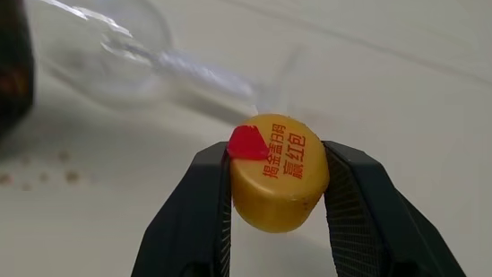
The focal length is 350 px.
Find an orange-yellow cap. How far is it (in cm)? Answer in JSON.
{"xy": [276, 190], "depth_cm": 8.2}
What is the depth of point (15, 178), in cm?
19.7
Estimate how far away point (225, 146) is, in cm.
9.1
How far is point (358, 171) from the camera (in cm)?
7.6
